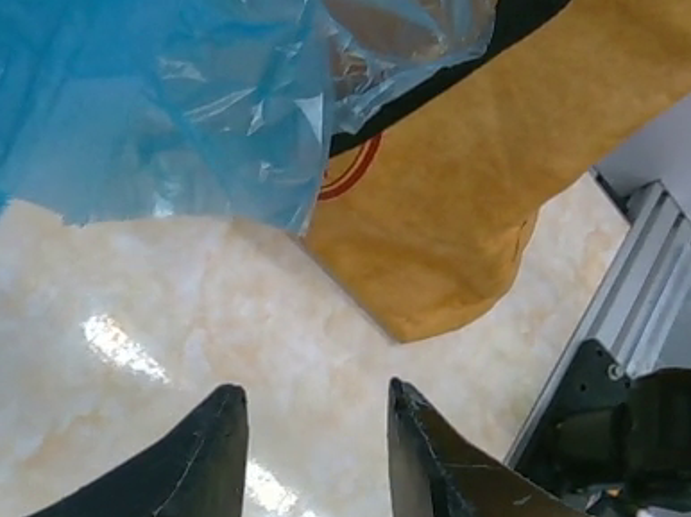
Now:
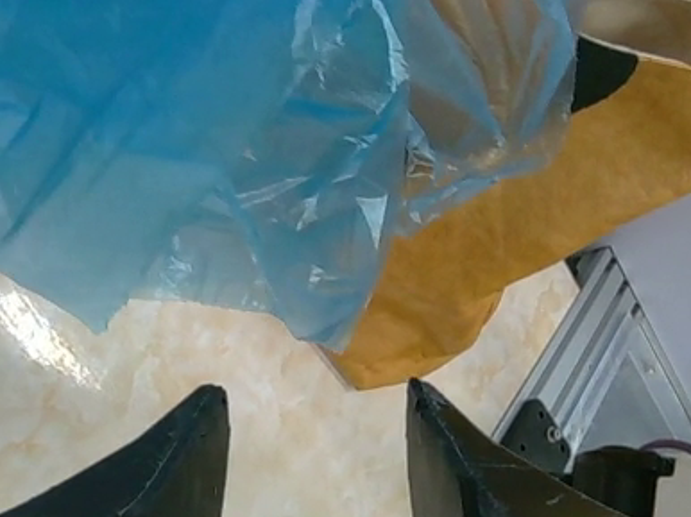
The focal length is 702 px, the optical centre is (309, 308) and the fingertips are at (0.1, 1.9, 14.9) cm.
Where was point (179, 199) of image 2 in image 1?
[119, 108]
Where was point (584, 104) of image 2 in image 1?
[545, 17]
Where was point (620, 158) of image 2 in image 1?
[607, 71]
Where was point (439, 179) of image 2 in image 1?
[375, 75]
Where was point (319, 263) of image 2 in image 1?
[268, 160]
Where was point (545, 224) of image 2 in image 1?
[546, 149]
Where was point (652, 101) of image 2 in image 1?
[621, 6]
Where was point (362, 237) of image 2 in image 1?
[305, 133]
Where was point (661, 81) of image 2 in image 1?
out of view
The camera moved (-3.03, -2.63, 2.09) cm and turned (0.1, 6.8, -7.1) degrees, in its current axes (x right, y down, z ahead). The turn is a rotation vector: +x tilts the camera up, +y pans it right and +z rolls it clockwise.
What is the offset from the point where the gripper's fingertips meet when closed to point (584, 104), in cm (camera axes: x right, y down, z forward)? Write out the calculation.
In image 1: (545, 17)
Lens distortion: small
Corrected for the turn = (545, 17) rotated by (-0.1, -6.8, 7.1) degrees = (488, 54)
Shift in x = 488 - 584 = -96 px
Pixels from centre = 488 - 309 = 179 px
Depth = (focal length × move right - pixels from centre × move ahead) / shift = (702 × (-3.03) - 179 × 2.09) / (-96) = (-2127.06 - 374.11) / (-96) = -2501.17 / (-96) = 26.1 cm
Right of the camera = (x - centre x) × depth / focal length = (584 - 309) × 26.1 / 702 = 10.2 cm
Down from the camera = (y - centre y) × depth / focal length = (104 - 308) × 26.1 / 702 = -7.6 cm
Offset = (right, down, depth) - fingertips = (10.2, -7.6, 26.1) - (0.1, 1.9, 14.9) = (10.1, -9.5, 11.2) cm
Is that point where the fingertips would close? no
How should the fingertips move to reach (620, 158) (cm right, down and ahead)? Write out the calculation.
In image 1: (607, 71)
Lens distortion: small
Corrected for the turn = (607, 71) rotated by (-0.1, -6.8, 7.1) degrees = (538, 115)
Shift in x = 538 - 620 = -82 px
Pixels from centre = 538 - 309 = 229 px
Depth = (focal length × move right - pixels from centre × move ahead) / shift = (702 × (-3.03) - 229 × 2.09) / (-82) = (-2127.06 - 478.61) / (-82) = -2605.67 / (-82) = 31.8 cm
Right of the camera ≈ 14.2 cm
Down from the camera ≈ -6.9 cm
Offset = (right, down, depth) - fingertips = (14.2, -6.9, 31.8) - (0.1, 1.9, 14.9) = (14.1, -8.8, 16.9) cm
Is that point where the fingertips would close? no
